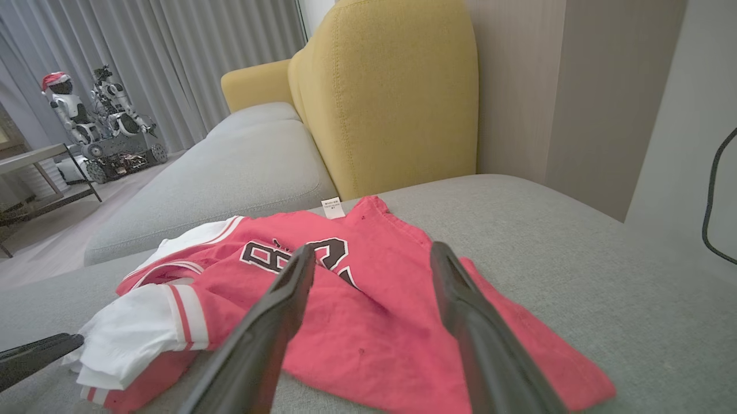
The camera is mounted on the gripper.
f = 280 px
Prompt: So how far away from us is the garment near column 391, row 322 in this picture?
Response: ~21.4 centimeters

Prompt: Is point column 425, row 376 nearer than 10 centimeters to the camera or not? True or false?
Response: false

Prompt: How much farther than point column 163, row 374 is the yellow armchair near column 391, row 87 from the camera?
Response: ~30.3 centimeters

Prompt: I'm wondering how far the yellow armchair near column 391, row 87 is from the garment near column 391, row 322.
Response: ~43.3 centimeters

Prompt: Give the depth of point column 365, row 102 relative to the camera.
Response: ~50.5 centimeters

Prompt: Estimate the camera's range to point column 60, row 92.
Response: ~252.7 centimeters

Prompt: Camera distance of point column 183, row 59?
Response: ~294.4 centimeters

Prompt: How far are point column 60, row 92 and point column 183, row 59 from each other?
Response: ~116.5 centimeters

